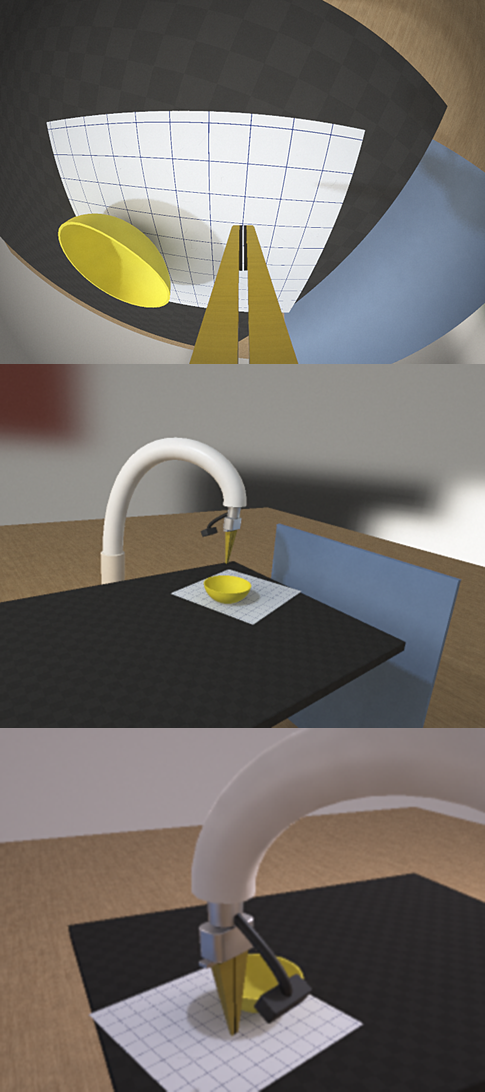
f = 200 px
Given the bowl located at (x=116, y=260) and point (x=387, y=140), return the one farther from the camera. Answer: The bowl located at (x=116, y=260) is further.
Any idea how far point (x=455, y=157) is from the bowl located at (x=116, y=260)? Round it. Answer: roughly 64 centimeters
Would you say point (x=455, y=157) sits under 15 centimeters away from the camera? Write 1 for yes and 0 for no. Answer: 0
Depth estimate for point (x=59, y=270), please. Round it. Answer: It's about 32 centimeters away.
How far apart, point to point, are point (x=392, y=26) and point (x=387, y=140)? Round it. Answer: Roughly 105 centimeters in a straight line.
Report the depth value at point (x=219, y=2). Round it. Answer: 10 centimeters from the camera.
